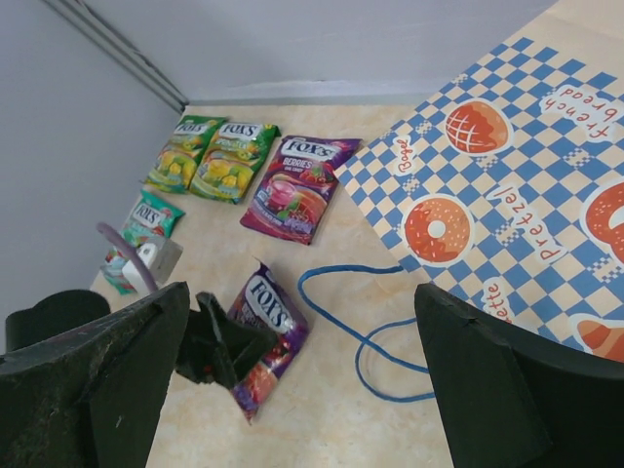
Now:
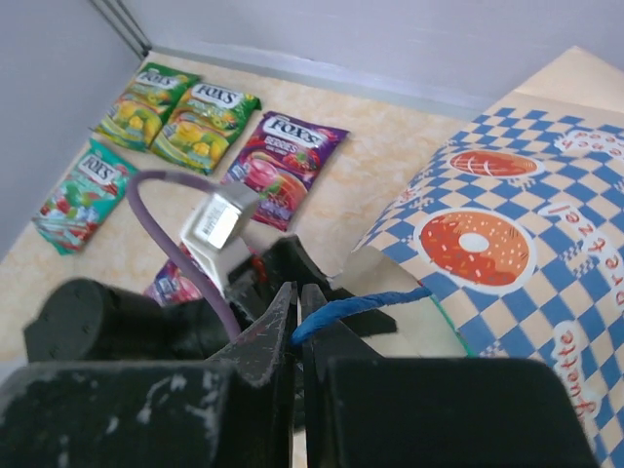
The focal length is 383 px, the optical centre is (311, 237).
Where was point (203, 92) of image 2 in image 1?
[228, 130]
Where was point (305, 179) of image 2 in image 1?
[323, 192]
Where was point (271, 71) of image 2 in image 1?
[288, 100]
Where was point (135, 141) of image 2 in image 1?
[175, 185]
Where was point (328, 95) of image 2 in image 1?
[340, 109]
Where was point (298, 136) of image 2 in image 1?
[313, 153]
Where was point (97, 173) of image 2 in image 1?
[147, 218]
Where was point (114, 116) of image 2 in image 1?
[158, 167]
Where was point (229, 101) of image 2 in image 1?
[250, 134]
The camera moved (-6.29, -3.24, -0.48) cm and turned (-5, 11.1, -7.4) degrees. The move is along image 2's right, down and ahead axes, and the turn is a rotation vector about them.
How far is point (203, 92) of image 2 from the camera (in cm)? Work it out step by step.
Match in image 1: (228, 130)
Lens distortion: small
With the camera's turn undone = (228, 130) rotated by (5, -11.1, 7.4) degrees = (161, 69)
Shift in x = 161 − 203 = -42 px
Pixels from centre = 161 − 311 = -150 px
Depth = (focal length × move right − pixels from centre × move ahead) ÷ shift = (383 × (-6.29) − (-150) × (-0.48)) ÷ (-42) = (-2409.07 − 72) ÷ (-42) = -2481.07 ÷ (-42) = 59.1 cm
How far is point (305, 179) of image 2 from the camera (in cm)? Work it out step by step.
Match in image 1: (323, 192)
Lens distortion: small
With the camera's turn undone = (323, 192) rotated by (5, -11.1, 7.4) degrees = (256, 154)
Shift in x = 256 − 305 = -49 px
Pixels from centre = 256 − 311 = -55 px
Depth = (focal length × move right − pixels from centre × move ahead) ÷ shift = (383 × (-6.29) − (-55) × (-0.48)) ÷ (-49) = (-2409.07 − 26.4) ÷ (-49) = -2435.47 ÷ (-49) = 49.7 cm
